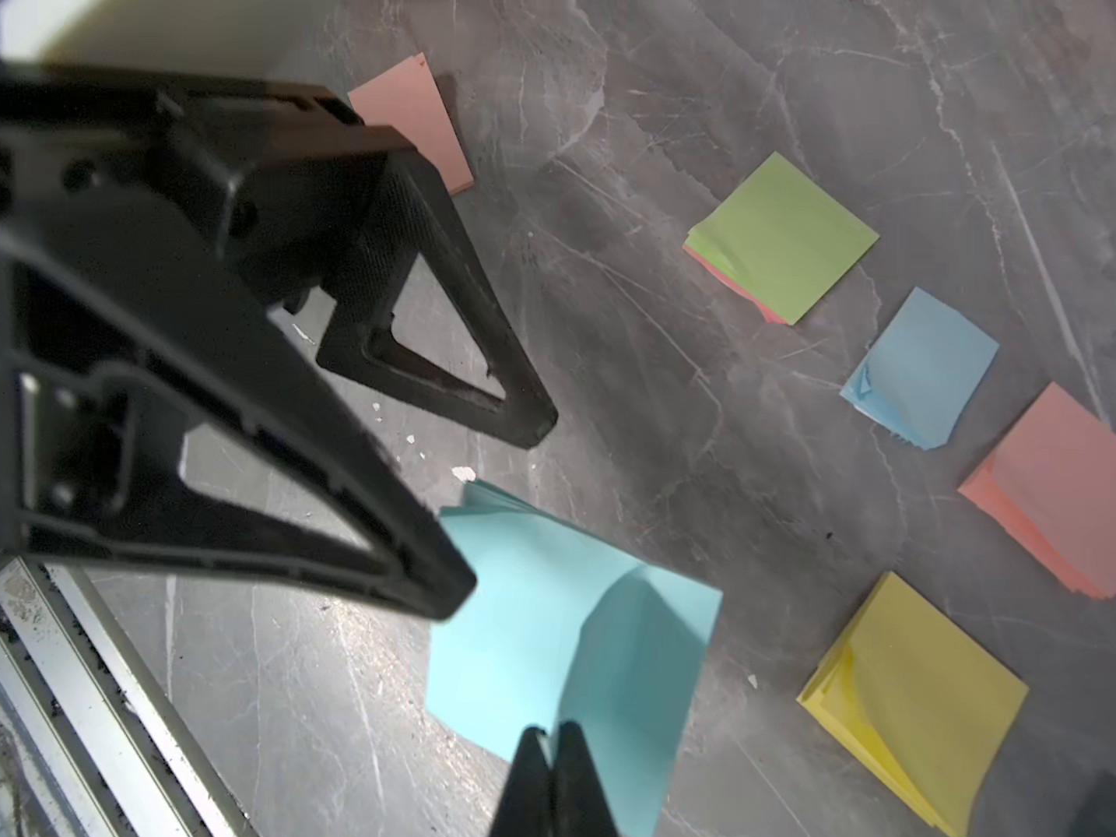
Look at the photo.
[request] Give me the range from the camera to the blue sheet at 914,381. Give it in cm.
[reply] 26.6
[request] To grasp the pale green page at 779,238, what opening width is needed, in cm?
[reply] 7.3
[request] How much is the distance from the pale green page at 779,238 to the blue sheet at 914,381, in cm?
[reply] 9.8
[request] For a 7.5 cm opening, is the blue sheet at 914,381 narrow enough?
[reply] Yes
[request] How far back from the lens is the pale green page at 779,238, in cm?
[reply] 29.0
